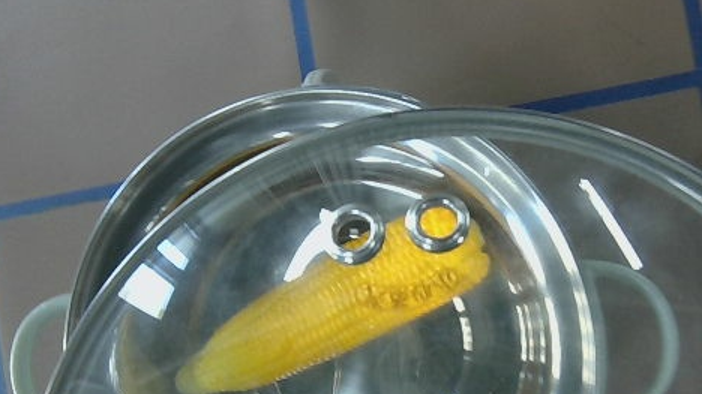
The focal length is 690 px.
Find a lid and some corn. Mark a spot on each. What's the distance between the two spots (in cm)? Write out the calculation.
Lid: at (470, 300), depth ≈ 28.3 cm
Corn: at (326, 312), depth ≈ 27.3 cm
Gap in the image plane ≈ 5.8 cm
Depth gap = 28.3 − 27.3 = 1.0 cm
Distance = √(gap in the image plane² + depth gap²) = √(5.8² + 1.0²) = 5.9 cm
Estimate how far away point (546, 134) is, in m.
0.21
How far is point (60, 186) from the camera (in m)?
0.47
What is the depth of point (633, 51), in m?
0.43
